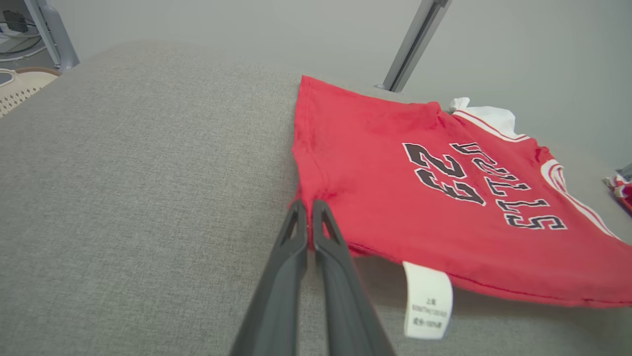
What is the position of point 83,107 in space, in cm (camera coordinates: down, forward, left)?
(-8.5, 24.3, 24.9)

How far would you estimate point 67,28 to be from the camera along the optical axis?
2.143ft

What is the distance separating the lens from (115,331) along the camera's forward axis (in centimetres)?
13.9

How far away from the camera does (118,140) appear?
0.221m

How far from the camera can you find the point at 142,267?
0.163 meters

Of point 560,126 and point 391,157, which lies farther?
point 560,126

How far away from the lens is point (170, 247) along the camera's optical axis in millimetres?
174

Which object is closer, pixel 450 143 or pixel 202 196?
pixel 202 196

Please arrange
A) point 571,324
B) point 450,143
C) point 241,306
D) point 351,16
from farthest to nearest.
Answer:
point 351,16
point 450,143
point 571,324
point 241,306

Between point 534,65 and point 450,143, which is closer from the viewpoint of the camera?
point 450,143

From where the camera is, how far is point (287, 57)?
70.1 cm

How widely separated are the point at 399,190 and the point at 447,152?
0.450 ft

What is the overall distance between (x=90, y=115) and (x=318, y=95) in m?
0.261

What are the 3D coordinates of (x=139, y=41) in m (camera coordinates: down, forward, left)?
(-0.236, 0.373, 0.287)

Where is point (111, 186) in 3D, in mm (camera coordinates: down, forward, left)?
(-1, 190, 168)

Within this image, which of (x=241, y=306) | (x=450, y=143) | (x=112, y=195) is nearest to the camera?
(x=241, y=306)

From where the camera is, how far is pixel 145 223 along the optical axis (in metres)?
0.180

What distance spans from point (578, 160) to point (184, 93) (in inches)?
28.37

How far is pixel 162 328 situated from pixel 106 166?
0.146m

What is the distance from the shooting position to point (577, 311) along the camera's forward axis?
0.744 feet

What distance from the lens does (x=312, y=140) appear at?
0.840ft

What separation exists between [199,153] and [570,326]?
1.296 feet

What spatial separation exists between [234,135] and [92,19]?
31.27 inches
